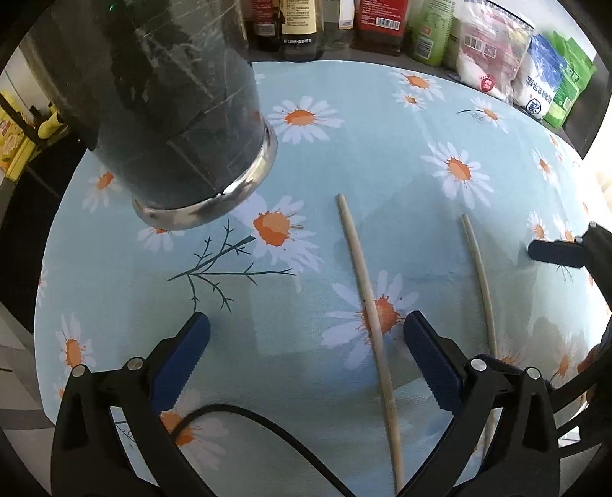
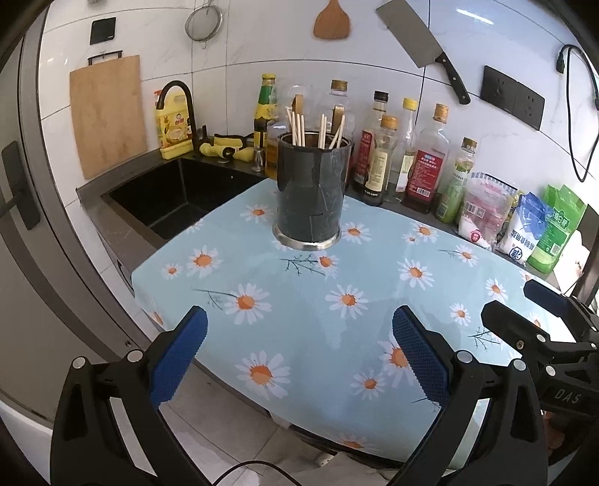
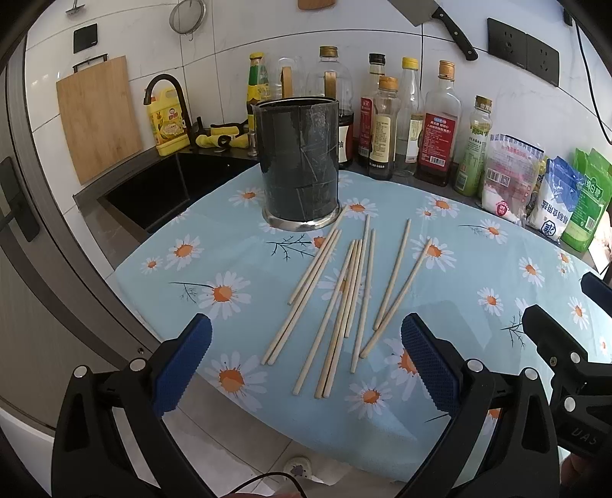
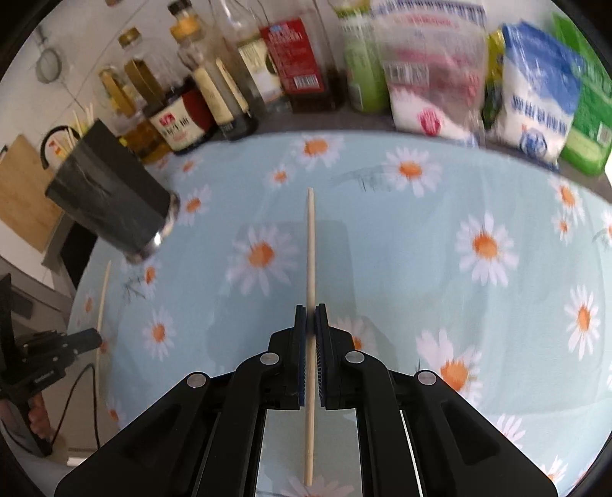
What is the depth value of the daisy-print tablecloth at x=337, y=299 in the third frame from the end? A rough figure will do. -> Roughly 30 cm from the viewpoint.
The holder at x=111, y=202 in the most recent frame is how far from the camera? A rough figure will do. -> About 18 cm.
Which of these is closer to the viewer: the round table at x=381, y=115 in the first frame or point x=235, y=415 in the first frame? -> Should be point x=235, y=415 in the first frame.
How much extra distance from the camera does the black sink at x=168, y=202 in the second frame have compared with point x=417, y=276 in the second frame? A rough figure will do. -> The black sink at x=168, y=202 in the second frame is farther by 40 cm.
